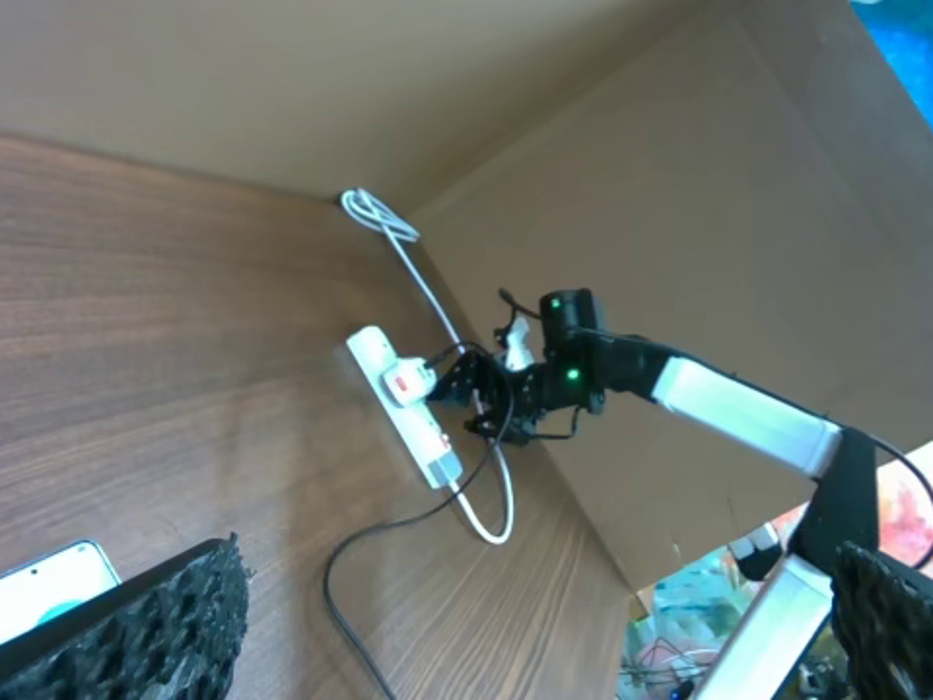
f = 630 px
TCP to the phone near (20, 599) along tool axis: 15.1 cm
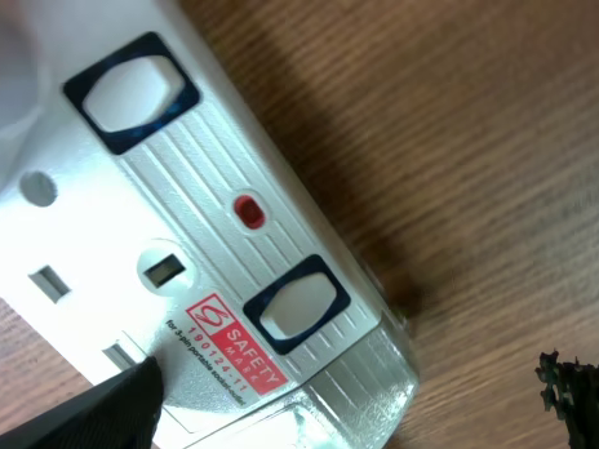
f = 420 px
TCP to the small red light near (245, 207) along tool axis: 1.1 cm
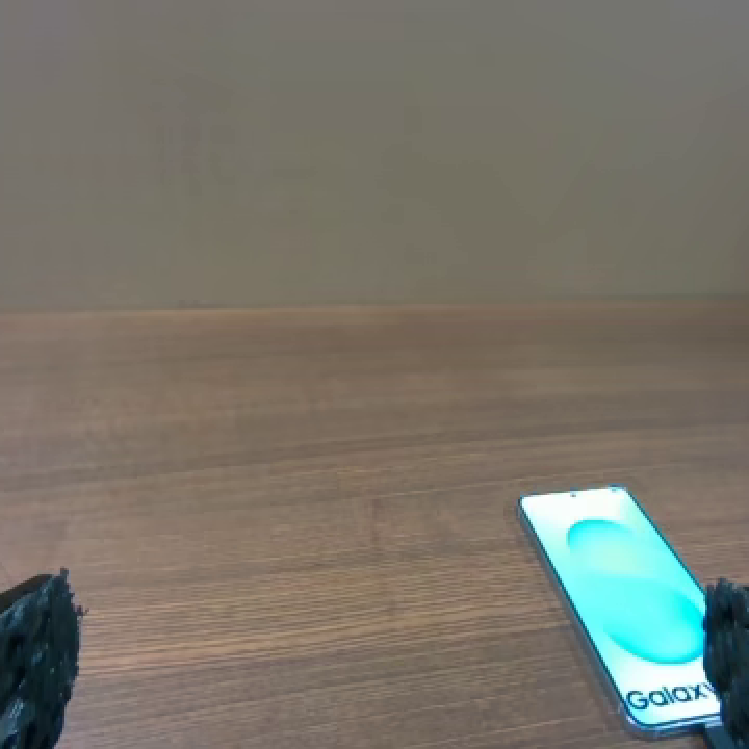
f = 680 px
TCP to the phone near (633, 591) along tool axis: 17.8 cm
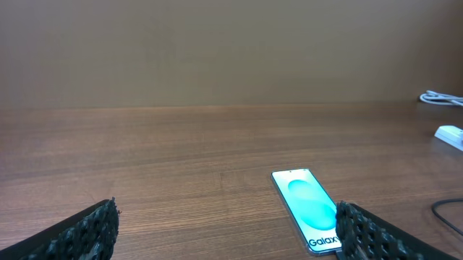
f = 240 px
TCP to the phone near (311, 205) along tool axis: 17.7 cm
